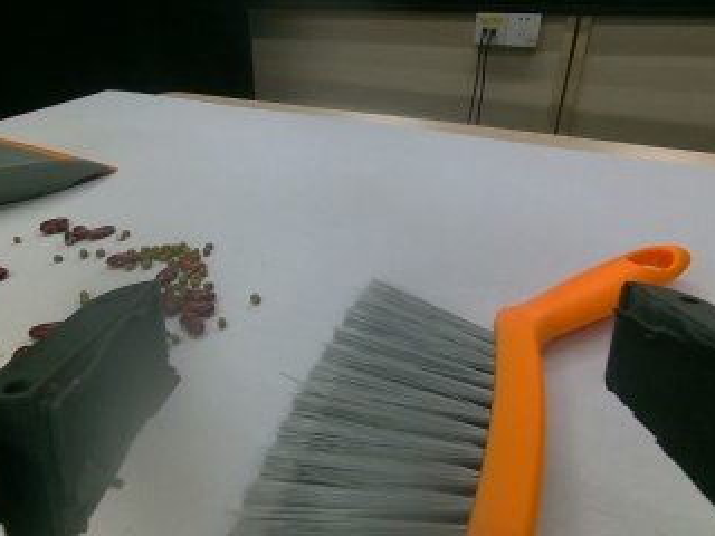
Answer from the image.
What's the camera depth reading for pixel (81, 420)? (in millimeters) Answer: 61 mm
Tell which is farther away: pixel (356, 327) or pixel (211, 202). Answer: pixel (211, 202)
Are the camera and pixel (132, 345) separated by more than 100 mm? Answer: no
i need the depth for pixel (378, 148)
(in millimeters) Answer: 412 mm
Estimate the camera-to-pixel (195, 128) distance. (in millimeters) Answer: 476 mm
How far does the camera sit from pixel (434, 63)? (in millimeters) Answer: 1449 mm
